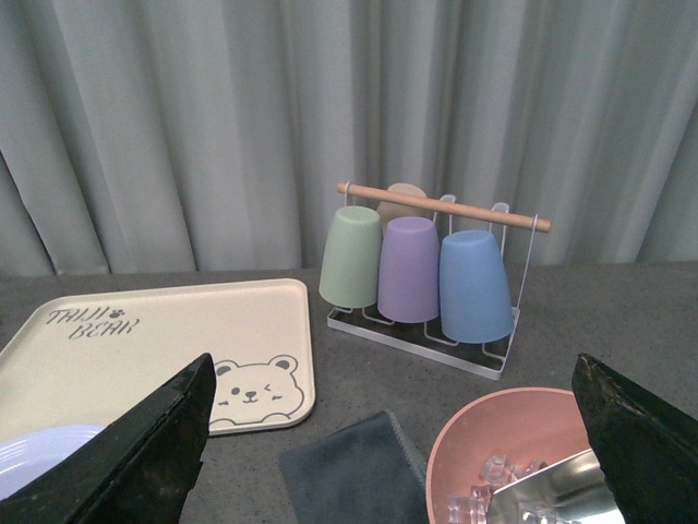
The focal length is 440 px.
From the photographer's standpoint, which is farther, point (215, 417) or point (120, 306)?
point (120, 306)

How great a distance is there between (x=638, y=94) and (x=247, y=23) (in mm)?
550

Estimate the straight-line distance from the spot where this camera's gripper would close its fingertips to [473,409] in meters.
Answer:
0.28

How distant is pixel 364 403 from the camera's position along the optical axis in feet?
1.55

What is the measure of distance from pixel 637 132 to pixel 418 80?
0.34m

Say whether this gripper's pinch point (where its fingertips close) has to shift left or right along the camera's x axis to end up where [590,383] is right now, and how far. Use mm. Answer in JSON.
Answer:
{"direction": "right", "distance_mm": 44}

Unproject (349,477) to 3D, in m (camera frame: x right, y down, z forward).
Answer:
(0.000, 0.188, 0.388)

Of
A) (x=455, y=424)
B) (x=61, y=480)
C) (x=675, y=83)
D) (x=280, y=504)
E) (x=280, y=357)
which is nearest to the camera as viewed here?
(x=61, y=480)

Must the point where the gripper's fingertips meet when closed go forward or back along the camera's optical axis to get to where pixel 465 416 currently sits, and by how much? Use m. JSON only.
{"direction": "forward", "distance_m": 0.238}

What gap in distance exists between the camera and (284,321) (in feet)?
1.96

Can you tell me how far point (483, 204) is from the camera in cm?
67.8

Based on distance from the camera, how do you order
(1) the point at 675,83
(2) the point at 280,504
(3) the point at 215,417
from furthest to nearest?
(1) the point at 675,83 → (3) the point at 215,417 → (2) the point at 280,504

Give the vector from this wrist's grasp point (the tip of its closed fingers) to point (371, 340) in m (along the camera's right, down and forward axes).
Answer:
(0.020, 0.072, 0.464)

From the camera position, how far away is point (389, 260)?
0.48m

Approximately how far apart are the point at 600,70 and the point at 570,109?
5.9 centimetres

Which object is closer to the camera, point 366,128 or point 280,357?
point 280,357

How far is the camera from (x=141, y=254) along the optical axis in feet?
2.28

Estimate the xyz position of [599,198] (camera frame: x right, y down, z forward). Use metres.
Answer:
(0.399, -0.111, 0.691)

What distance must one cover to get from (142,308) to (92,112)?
273mm

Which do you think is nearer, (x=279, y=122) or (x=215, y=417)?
(x=215, y=417)

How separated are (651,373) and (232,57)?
639 mm

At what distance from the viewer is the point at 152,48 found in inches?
22.09

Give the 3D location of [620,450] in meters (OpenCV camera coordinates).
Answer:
(0.053, 0.036, 0.084)

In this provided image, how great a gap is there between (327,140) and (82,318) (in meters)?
0.43

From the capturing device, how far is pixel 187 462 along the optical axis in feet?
0.28

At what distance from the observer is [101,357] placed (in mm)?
540

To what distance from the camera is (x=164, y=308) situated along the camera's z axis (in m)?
0.63
